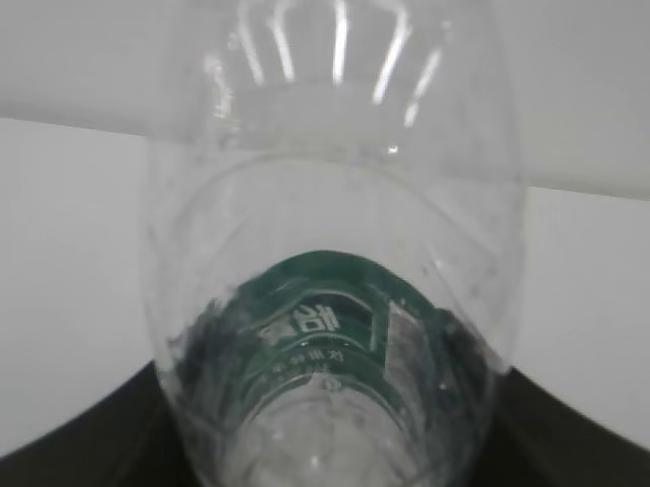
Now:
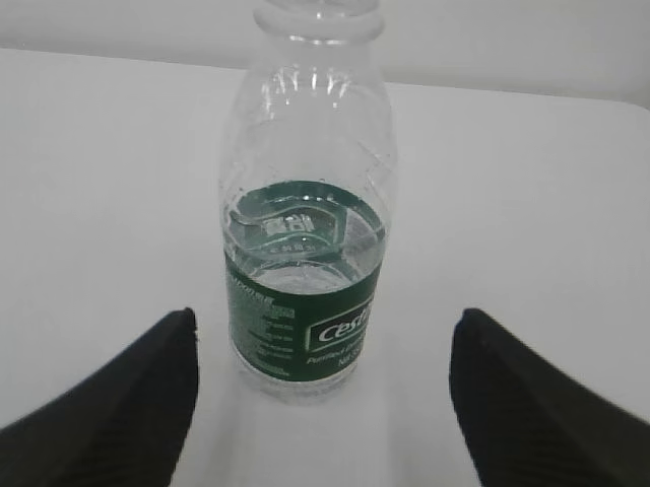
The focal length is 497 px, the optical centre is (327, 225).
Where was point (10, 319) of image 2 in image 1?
out of view
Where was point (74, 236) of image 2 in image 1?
[32, 366]
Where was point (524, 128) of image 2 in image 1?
[580, 232]
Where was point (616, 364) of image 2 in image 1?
out of view
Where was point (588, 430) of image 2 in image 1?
on the gripper
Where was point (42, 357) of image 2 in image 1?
out of view
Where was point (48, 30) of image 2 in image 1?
[41, 99]
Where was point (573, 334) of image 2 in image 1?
out of view
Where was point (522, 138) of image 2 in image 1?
[580, 244]
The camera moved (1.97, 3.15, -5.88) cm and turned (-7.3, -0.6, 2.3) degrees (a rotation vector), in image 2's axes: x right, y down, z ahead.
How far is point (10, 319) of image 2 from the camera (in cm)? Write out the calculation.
Same point in image 1: out of view, so can't triangulate
Estimated depth ≈ 24.4 cm
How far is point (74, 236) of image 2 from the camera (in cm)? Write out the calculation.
Same point in image 1: (32, 366)
Lens distortion: small
With the camera's turn undone = (32, 366) rotated by (7.3, 0.6, -2.3) degrees = (52, 310)
Shift in y = 310 - 236 = 74 px
Pixels from centre = 310 - 225 = 85 px
Depth = (focal length * move down - pixels from centre * move ahead) / shift = (497 * 3.15 - 85 * (-5.88)) / 74 = (1565.55 - (-499.8)) / 74 = 2065.35 / 74 = 27.9 cm
